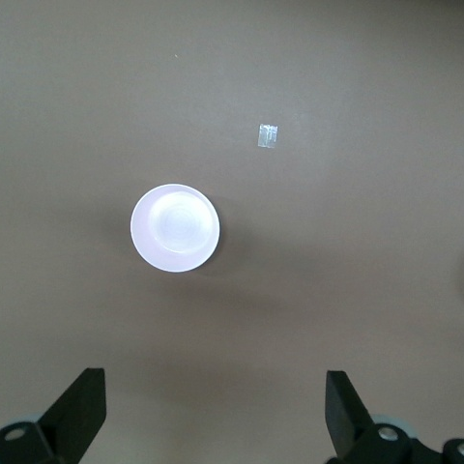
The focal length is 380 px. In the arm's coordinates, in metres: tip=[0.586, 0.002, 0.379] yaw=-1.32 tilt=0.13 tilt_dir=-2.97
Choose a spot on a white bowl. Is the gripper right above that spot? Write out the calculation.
White bowl: at (174, 221)
Going straight down, the gripper lands at: (236, 222)
Gap right in the picture: about -0.089 m
Gap up in the picture: about 0.002 m
Picture right, in the arm's axes = (cos(yaw), sin(yaw)) = (cos(-1.32), sin(-1.32)) = (0.248, -0.969)
Picture up, in the arm's axes = (-sin(yaw), cos(yaw)) = (0.969, 0.248)
Move = gap right * picture right + gap up * picture up = -0.089 * (0.248, -0.969) + 0.002 * (0.969, 0.248) = (-0.020, 0.087) m
Goal = tip + move = (0.586, 0.002) + (-0.020, 0.087) = (0.566, 0.089) m
Length of the move = sqrt((-0.020)^2 + 0.087^2) = 0.089 m
Lined up (within 0.02 m)? 0.089 >= 0.02, so no
